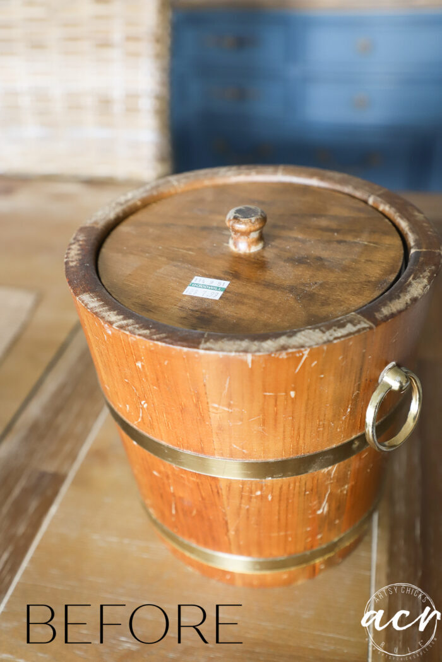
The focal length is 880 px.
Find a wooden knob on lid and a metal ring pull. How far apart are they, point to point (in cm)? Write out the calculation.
Wooden knob on lid: at (245, 228), depth: about 56.6 cm
Metal ring pull: at (384, 387), depth: about 52.1 cm
Gap in the image plane: about 12.8 cm
Depth gap = 56.6 - 52.1 = 4.5 cm
Distance = sqrt(gap in the image plane^2 + depth gap^2) = sqrt(12.8^2 + 4.5^2) = 13.6 cm
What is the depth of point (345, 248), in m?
0.58
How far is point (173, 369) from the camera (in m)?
0.50
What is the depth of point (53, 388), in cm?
81.1
